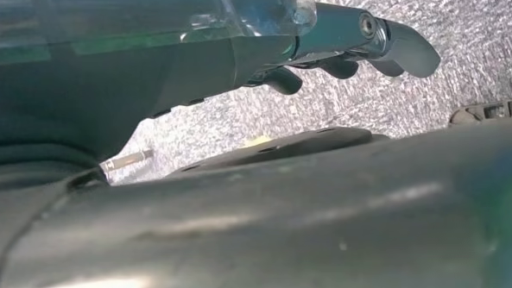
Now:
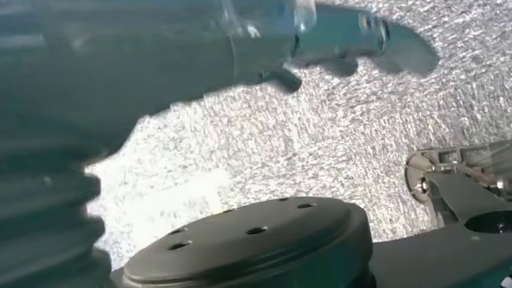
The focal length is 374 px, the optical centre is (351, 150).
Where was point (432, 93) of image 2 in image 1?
[477, 44]
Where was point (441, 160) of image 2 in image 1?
[487, 116]
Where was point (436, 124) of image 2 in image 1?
[481, 78]
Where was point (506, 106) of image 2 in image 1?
out of view
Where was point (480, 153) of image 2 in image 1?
out of view
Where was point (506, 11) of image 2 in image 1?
out of view
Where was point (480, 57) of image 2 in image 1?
out of view
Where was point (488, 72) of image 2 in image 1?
out of view
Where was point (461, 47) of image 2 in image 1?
out of view
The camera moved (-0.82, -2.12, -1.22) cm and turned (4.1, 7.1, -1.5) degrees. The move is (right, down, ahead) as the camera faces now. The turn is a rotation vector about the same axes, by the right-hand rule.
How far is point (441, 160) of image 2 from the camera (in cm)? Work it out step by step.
In image 1: (487, 116)
Lens distortion: small
Without the rotation = (487, 116) rotated by (-4.1, -7.1, 1.5) degrees = (437, 146)
Parallax in y = 146 - 160 = -14 px
Pixels from centre = 146 - 150 = -4 px
Depth = (focal length · move down - pixels from centre · move ahead) / parallax = (374 · (-2.12) - (-4) · (-1.22)) / (-14) = (-792.88 - 4.88) / (-14) = -797.76 / (-14) = 57.0 cm
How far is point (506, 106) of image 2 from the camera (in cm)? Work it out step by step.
In image 1: out of view, so can't triangulate
Depth ≈ 51.9 cm
